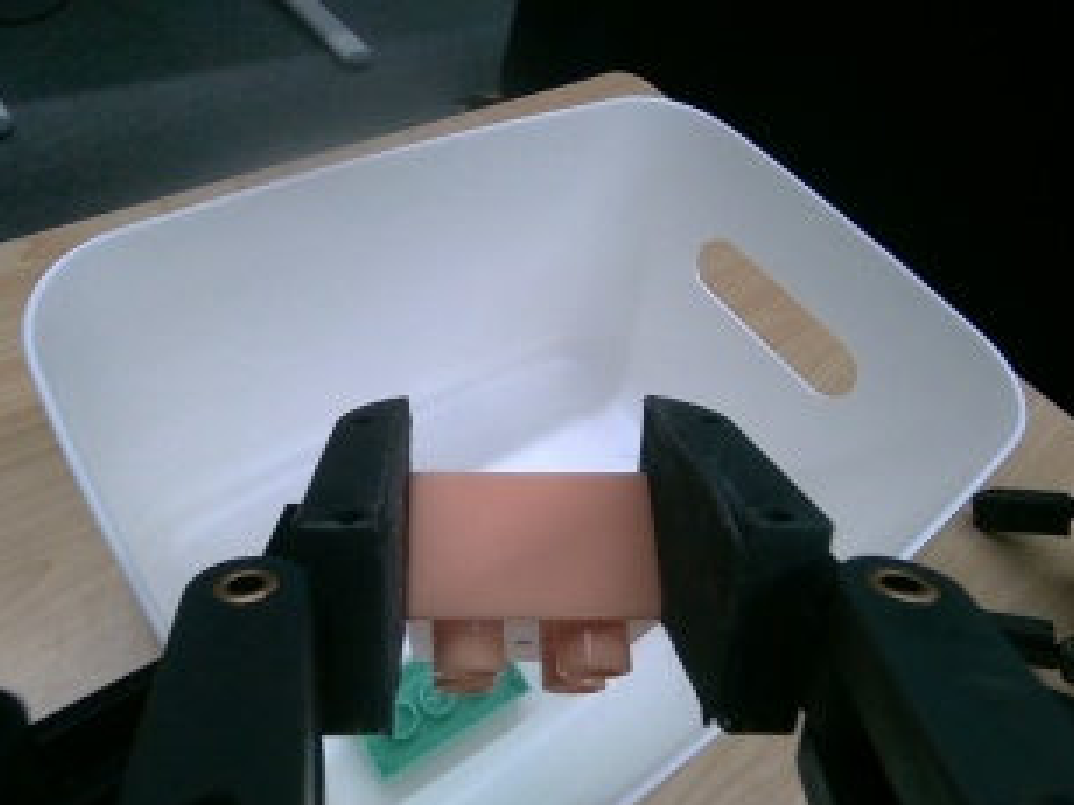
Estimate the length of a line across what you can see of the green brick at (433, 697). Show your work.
Physical span ≈ 3.2 cm
Edges: (409, 661), (460, 737)
Span in the image = √((460 − 409)² + (737 − 661)²) = 92 px
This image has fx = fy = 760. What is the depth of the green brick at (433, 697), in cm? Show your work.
Depth = focal length × physical span ÷ span in the image = 760 × 3.2 ÷ 92 = 26.4 cm
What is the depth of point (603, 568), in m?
0.10
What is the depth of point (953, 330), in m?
0.25
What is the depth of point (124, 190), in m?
1.30
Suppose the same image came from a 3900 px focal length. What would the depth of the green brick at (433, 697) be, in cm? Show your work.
Depth = focal length × physical span ÷ span in the image = 3900 × 3.2 ÷ 92 = 135.7 cm
